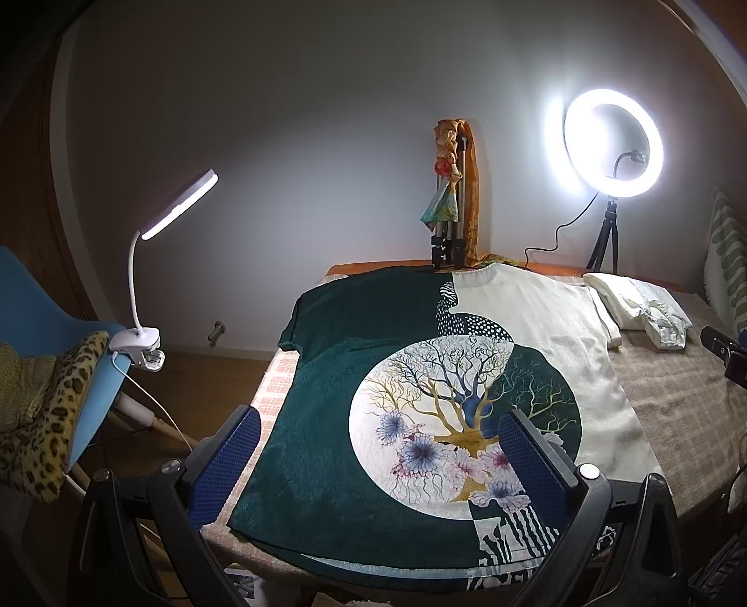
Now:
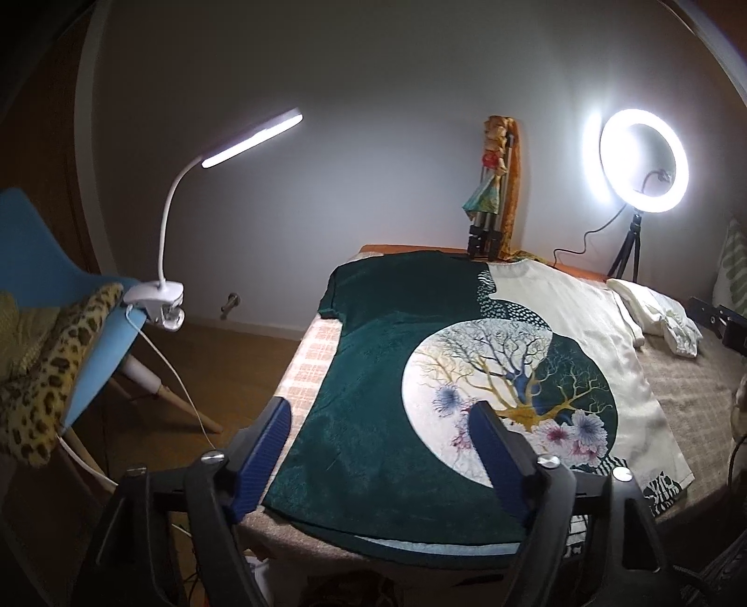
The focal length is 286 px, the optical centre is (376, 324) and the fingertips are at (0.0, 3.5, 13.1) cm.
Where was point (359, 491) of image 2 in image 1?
[304, 515]
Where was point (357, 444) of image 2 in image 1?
[305, 473]
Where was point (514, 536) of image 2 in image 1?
[448, 562]
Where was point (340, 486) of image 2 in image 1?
[288, 511]
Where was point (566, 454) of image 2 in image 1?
[513, 480]
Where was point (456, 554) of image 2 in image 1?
[389, 576]
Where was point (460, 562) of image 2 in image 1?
[393, 583]
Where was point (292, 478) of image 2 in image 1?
[250, 503]
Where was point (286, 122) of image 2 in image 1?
[204, 186]
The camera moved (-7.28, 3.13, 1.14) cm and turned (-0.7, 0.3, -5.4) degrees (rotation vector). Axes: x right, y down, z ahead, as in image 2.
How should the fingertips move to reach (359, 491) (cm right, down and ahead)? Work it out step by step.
Same point in image 1: (304, 515)
Lens distortion: too large to triangulate
Depth ≈ 21.6 cm
Right of the camera ≈ -1.5 cm
Down from the camera ≈ 14.4 cm
Offset = (right, down, depth) - fingertips = (-1.5, 14.4, 21.6) - (0.0, 3.5, 13.1) = (-1.5, 10.9, 8.5) cm
Between the fingers? no
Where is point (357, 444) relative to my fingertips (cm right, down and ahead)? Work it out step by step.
Same point in image 1: (305, 473)
Lens distortion: too large to triangulate
Depth ≈ 25.5 cm
Right of the camera ≈ -1.8 cm
Down from the camera ≈ 11.4 cm
Offset = (right, down, depth) - fingertips = (-1.8, 11.4, 25.5) - (0.0, 3.5, 13.1) = (-1.8, 7.9, 12.4) cm
Between the fingers? no
